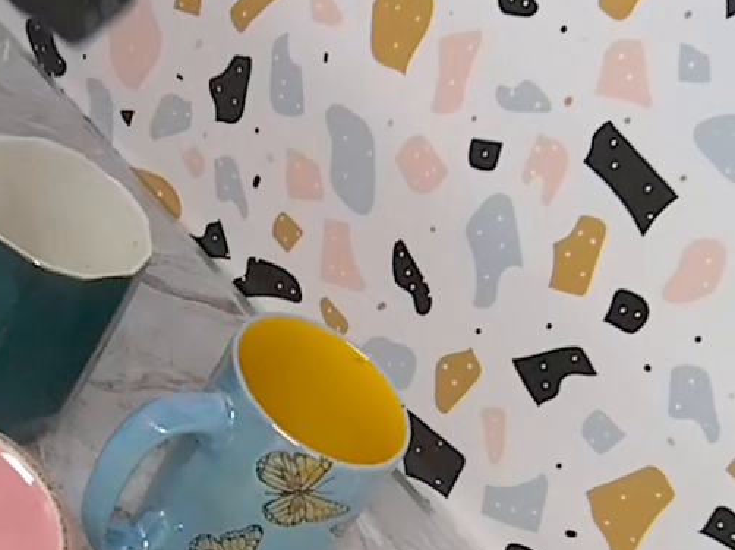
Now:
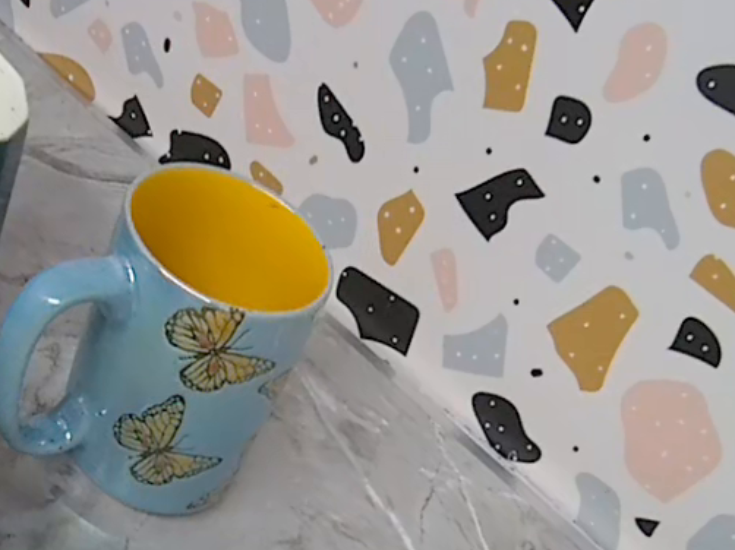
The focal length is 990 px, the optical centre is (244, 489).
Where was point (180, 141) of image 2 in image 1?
[256, 268]
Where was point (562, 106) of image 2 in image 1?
[623, 298]
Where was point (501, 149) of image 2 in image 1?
[560, 326]
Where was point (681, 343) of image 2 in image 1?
[711, 528]
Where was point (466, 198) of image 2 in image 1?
[522, 364]
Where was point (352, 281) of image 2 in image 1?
[411, 427]
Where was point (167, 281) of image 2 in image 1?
[265, 424]
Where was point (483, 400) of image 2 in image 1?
out of view
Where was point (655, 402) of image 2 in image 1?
out of view
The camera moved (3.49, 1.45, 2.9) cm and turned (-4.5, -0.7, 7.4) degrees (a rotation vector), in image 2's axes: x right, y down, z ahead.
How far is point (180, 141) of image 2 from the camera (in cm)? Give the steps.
Match in image 1: (256, 268)
Lens distortion: small, but non-square pixels can throw off triangulation
Depth: about 62.8 cm
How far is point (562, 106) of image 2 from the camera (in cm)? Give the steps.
Match in image 1: (623, 298)
Lens distortion: small, but non-square pixels can throw off triangulation
Depth: about 48.5 cm
